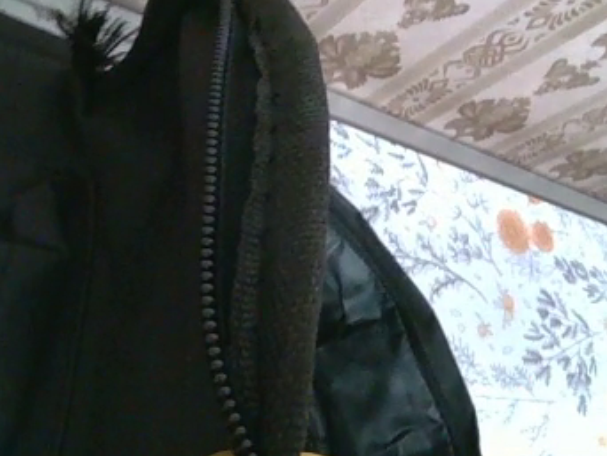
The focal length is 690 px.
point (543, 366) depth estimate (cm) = 55.9
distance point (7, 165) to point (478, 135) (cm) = 41.5
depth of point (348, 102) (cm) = 53.4
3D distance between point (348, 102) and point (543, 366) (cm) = 26.0
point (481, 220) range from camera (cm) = 56.7
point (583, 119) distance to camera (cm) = 58.2
